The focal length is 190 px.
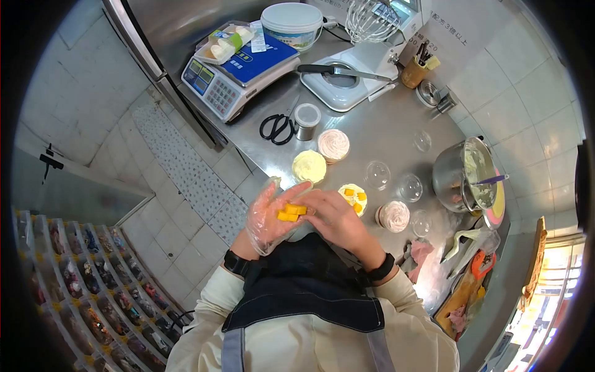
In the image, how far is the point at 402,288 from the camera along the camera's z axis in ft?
0.976

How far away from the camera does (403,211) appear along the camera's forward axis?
0.461 m

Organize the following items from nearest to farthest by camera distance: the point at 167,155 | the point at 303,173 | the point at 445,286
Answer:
the point at 303,173, the point at 445,286, the point at 167,155

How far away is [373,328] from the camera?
17.4 cm

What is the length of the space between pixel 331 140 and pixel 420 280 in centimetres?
56.8

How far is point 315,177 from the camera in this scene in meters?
0.455

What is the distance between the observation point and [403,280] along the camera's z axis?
12.08 inches

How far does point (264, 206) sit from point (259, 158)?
252 mm

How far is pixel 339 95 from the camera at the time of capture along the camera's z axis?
578mm

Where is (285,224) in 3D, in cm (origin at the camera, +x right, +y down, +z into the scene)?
(-3.2, 7.2, 36.6)

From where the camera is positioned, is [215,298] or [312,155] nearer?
[215,298]

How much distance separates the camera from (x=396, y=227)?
0.456 metres

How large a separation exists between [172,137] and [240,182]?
2.448ft

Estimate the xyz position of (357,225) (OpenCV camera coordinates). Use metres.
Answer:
(0.093, 0.064, 0.306)

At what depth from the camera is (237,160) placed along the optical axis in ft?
4.357

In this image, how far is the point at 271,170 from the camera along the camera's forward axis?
543 mm

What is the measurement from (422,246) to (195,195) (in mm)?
1375

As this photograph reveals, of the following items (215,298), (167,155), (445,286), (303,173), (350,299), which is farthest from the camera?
(167,155)

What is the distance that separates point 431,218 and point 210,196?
130.0 cm

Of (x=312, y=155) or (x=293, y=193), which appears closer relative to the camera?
(x=293, y=193)

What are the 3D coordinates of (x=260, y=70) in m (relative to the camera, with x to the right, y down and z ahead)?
(-0.117, -0.329, 0.456)

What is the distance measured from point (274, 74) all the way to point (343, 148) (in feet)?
1.018
